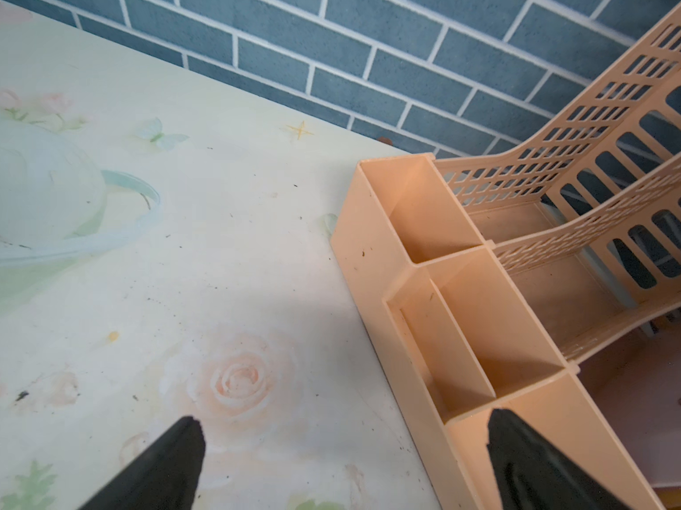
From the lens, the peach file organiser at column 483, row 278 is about 204 millimetres away.
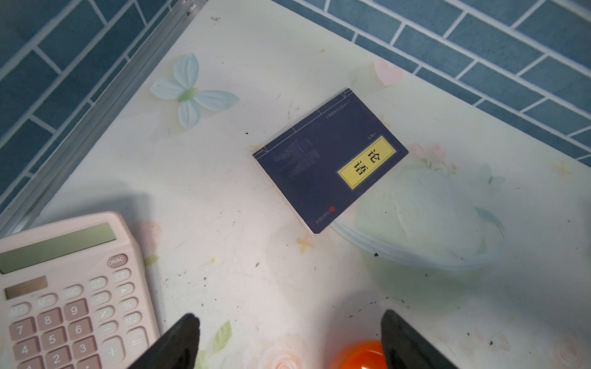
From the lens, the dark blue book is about 283 millimetres away.
